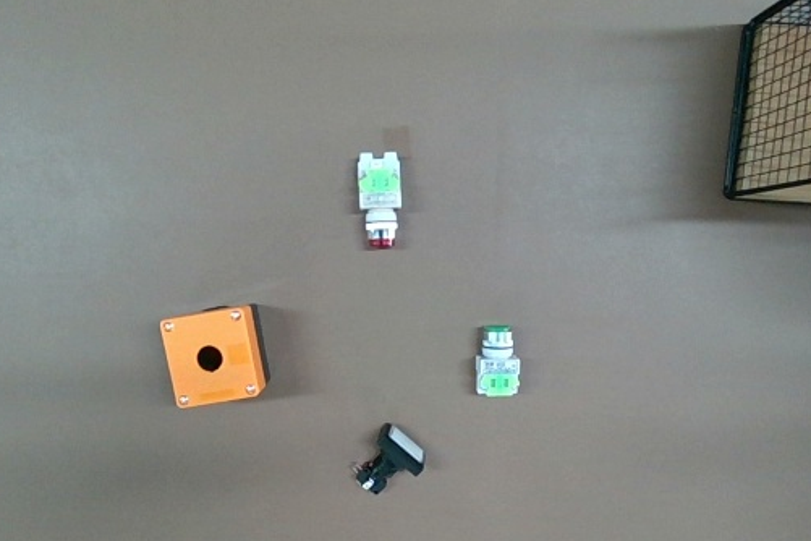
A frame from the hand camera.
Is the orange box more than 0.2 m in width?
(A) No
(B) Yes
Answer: (A)
